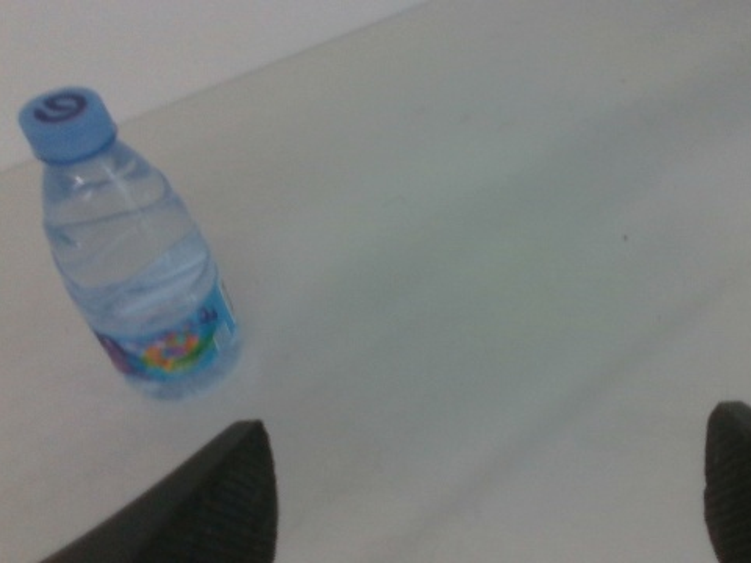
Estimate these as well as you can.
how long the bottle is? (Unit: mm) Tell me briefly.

Best guess, 167 millimeters.

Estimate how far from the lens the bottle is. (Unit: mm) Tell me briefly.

320 millimeters from the camera.

